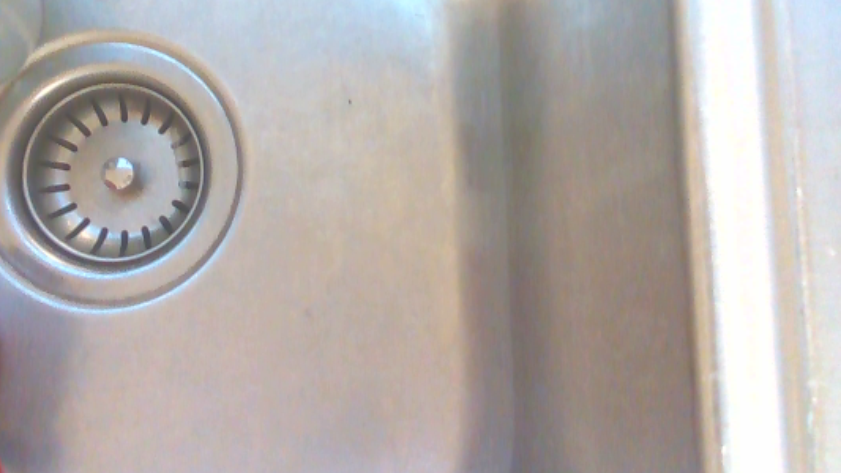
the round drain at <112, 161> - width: 7.7 centimeters.
